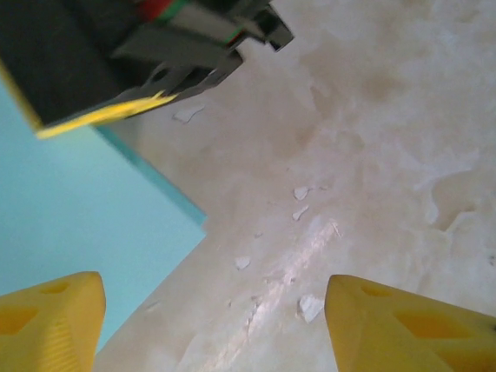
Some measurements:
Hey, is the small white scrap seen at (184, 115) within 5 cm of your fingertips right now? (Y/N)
N

